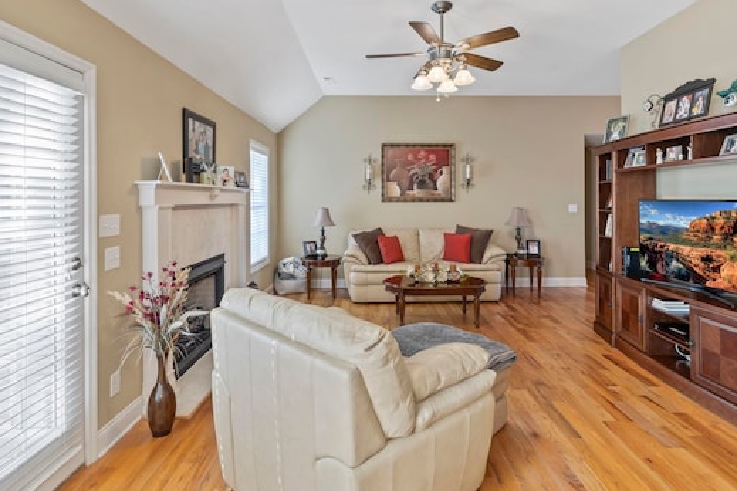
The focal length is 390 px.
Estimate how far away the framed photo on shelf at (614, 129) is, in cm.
379.9
